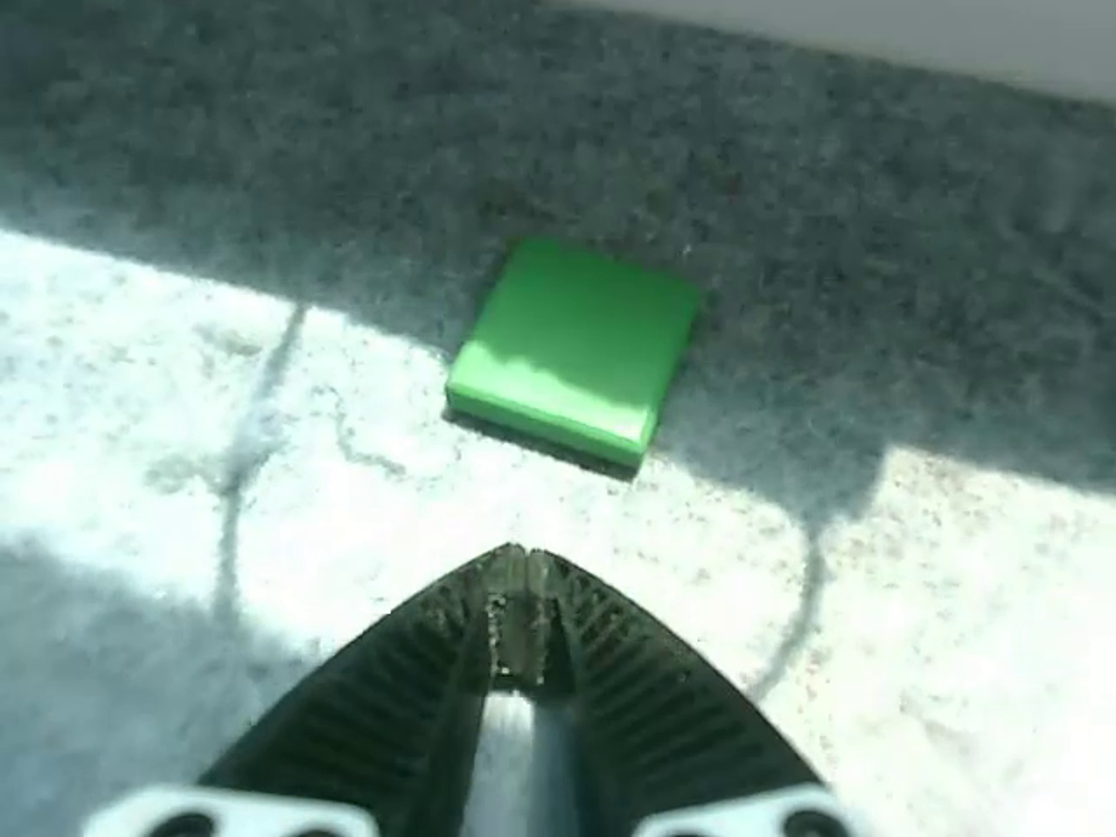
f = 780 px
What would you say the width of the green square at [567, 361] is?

0.035 m

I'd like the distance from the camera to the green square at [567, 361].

0.134 m

